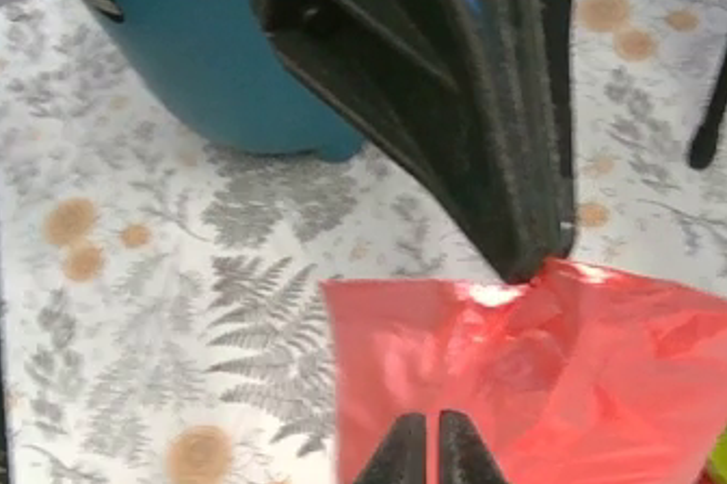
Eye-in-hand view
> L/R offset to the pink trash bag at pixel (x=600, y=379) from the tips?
Right 0.033 m.
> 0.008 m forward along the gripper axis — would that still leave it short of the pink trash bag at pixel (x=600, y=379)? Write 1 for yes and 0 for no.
1
